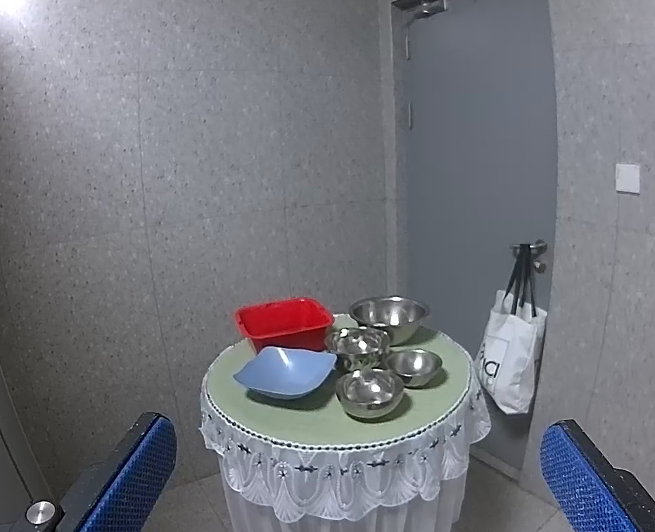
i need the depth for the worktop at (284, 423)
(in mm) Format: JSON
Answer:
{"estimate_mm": 859}
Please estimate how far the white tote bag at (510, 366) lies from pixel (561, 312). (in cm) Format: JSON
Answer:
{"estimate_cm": 34.8}
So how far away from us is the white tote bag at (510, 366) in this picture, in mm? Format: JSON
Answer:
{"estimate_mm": 1739}
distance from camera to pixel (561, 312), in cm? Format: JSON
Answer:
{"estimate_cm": 154.1}
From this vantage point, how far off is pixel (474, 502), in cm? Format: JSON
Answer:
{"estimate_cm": 164.6}
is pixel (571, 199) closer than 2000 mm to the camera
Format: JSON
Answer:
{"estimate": true}
